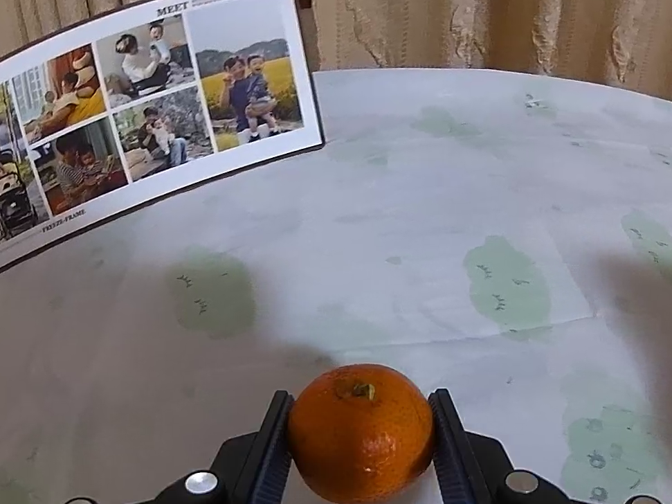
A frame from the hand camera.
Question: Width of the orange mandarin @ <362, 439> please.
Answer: 3.7 cm.

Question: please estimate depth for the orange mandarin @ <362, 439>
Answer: 9.3 cm.

